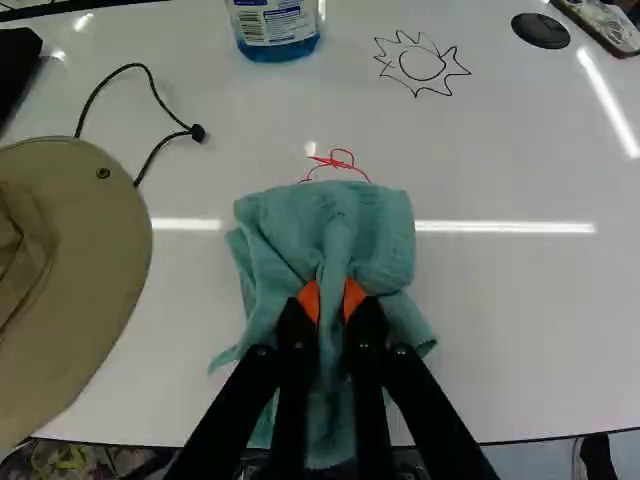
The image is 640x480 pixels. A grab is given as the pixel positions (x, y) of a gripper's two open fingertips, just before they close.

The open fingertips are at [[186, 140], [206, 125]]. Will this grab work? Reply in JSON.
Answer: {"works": true}

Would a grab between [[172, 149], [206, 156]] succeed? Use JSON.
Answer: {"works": false, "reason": "misses"}

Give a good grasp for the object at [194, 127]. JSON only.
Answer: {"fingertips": [[193, 153], [204, 121]]}

